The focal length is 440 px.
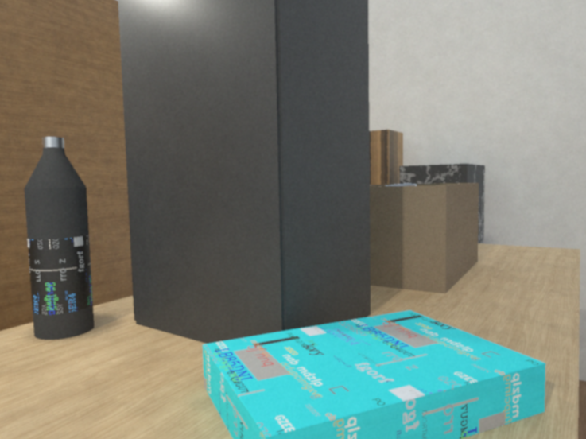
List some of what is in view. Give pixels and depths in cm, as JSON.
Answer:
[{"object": "box", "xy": [367, 387], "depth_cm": 39.5}, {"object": "bottle", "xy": [58, 246], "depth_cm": 66.9}]

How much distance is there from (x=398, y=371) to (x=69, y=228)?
52.6 cm

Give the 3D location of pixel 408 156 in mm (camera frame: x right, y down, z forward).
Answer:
(727, -398, 2810)

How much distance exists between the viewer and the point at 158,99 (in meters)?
0.668

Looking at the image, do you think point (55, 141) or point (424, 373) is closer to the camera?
point (424, 373)

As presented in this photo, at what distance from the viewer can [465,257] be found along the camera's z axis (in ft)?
3.578

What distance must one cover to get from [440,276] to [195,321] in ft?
1.682

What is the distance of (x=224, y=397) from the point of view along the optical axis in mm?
426

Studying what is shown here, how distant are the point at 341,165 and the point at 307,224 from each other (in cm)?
12.7

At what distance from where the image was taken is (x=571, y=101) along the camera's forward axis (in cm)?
238.2

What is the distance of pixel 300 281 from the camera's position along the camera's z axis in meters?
0.592

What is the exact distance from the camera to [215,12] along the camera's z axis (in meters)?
0.589

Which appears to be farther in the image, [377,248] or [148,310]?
[377,248]

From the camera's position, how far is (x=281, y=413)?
35.2 centimetres

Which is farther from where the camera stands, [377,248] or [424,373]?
[377,248]

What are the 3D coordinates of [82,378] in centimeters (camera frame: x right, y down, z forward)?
(-25.7, 19.4, 53.8)

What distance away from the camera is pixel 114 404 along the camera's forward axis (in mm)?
475

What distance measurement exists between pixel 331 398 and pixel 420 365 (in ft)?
0.368
